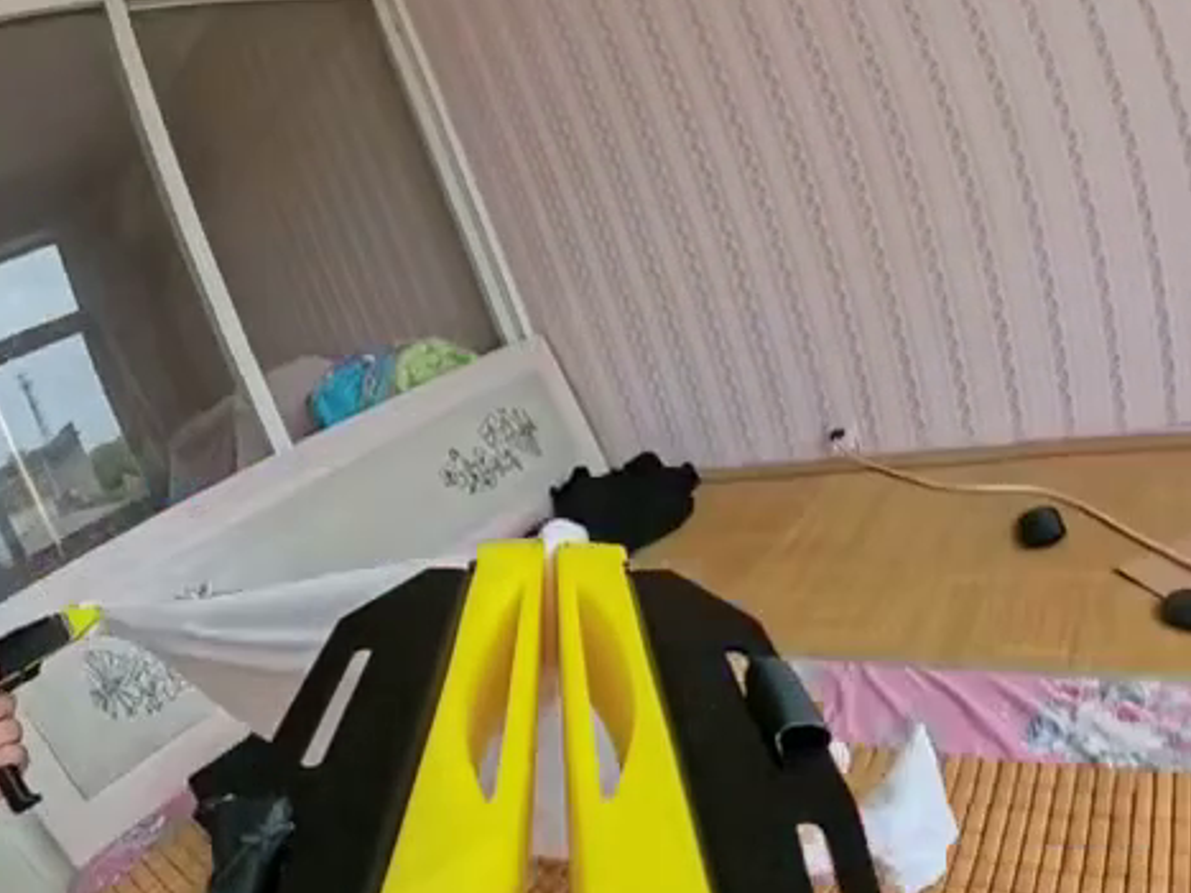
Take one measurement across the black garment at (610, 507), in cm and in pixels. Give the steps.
Physical size ≈ 34.7 cm
Edges: (563, 519), (695, 487)
Apparent size = √((695 - 563)² + (519 - 487)²) = 136 px
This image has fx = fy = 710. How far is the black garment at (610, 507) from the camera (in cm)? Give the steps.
Distance = focal length · physical size / apparent size = 710 · 34.7 / 136 = 181.2 cm
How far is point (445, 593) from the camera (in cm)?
10.5
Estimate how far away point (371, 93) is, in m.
1.976
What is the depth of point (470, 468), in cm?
182.3
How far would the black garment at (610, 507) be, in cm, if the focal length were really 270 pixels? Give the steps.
Distance = focal length · physical size / apparent size = 270 · 34.7 / 136 = 68.9 cm
